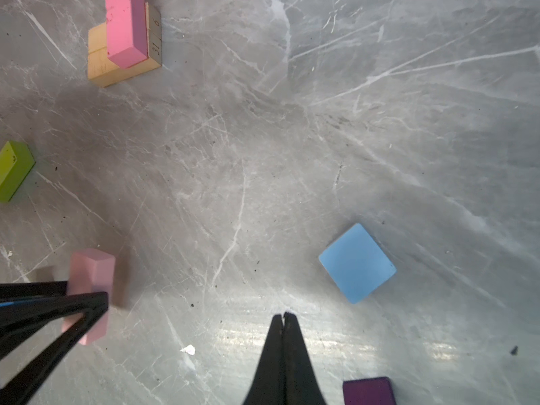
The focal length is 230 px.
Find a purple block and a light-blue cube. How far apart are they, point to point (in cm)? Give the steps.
Purple block: pixel (370, 390), depth ≈ 13.7 cm
Light-blue cube: pixel (356, 262), depth ≈ 12.0 cm
Offset across the image ≈ 7.8 cm
Depth offset = 13.7 − 12.0 = 1.7 cm
Total distance = √(offset across the image² + depth offset²) = √(7.8² + 1.7²) = 8.0 cm
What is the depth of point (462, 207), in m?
0.134
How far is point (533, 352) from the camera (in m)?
0.120
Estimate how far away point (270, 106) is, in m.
0.176
